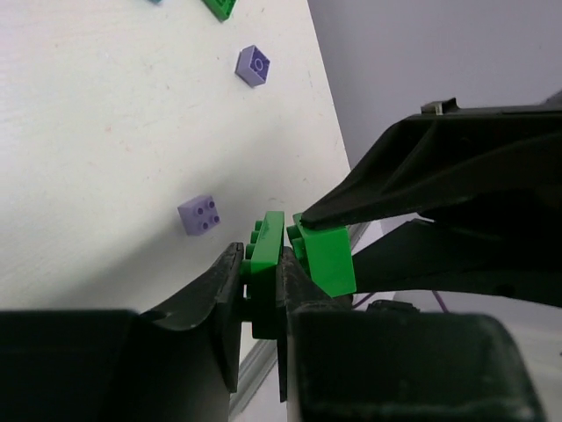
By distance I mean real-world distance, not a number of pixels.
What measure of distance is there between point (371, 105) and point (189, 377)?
0.629 m

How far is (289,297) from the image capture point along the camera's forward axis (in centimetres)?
8.8

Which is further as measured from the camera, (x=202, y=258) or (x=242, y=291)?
(x=202, y=258)

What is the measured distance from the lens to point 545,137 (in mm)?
117

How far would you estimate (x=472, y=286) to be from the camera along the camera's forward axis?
153 millimetres

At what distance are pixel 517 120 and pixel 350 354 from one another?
14.2 centimetres

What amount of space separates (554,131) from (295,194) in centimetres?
38.8

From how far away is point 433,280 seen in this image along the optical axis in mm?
155

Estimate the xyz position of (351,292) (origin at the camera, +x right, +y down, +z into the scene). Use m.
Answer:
(0.035, 0.036, 0.157)

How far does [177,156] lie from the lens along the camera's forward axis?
0.342m

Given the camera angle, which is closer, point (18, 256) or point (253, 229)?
point (18, 256)

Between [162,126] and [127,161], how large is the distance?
0.051 metres

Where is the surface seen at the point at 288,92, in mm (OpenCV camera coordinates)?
(20, -173, 490)

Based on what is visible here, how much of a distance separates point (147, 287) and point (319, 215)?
224 mm

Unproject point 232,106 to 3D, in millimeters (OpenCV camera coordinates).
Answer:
(-49, -125, 402)

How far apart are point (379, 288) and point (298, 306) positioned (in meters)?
0.092

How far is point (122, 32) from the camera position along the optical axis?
0.972 feet

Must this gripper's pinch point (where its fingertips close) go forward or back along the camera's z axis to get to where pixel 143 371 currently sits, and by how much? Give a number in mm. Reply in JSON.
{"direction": "back", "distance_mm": 101}

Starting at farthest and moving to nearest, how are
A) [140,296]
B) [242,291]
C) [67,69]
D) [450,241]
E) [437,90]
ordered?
1. [437,90]
2. [140,296]
3. [67,69]
4. [450,241]
5. [242,291]

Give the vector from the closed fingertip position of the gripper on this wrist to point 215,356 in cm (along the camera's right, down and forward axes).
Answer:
(-0.9, 1.8, -6.6)

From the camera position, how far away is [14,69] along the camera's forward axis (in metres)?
0.235

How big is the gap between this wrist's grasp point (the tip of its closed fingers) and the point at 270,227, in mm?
15

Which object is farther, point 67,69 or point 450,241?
point 67,69

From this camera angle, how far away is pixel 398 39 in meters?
0.543

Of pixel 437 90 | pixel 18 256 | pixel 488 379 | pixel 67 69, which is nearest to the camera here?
pixel 488 379

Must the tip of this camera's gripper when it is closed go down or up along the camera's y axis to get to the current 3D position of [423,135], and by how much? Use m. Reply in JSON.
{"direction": "up", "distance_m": 0.055}

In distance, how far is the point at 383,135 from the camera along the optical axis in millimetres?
179
